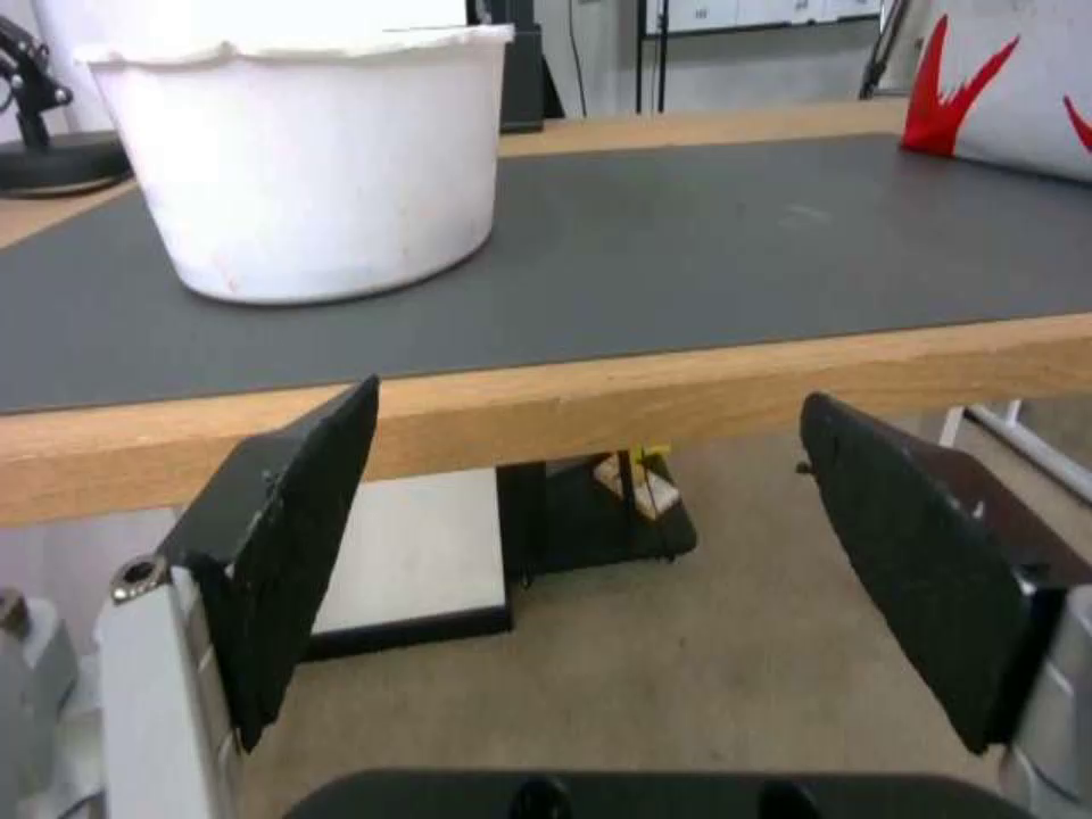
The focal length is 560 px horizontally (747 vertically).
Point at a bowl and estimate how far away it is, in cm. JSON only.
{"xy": [303, 158], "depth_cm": 25.1}
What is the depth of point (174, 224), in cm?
27.5
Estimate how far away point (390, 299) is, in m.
0.295
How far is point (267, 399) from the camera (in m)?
0.227
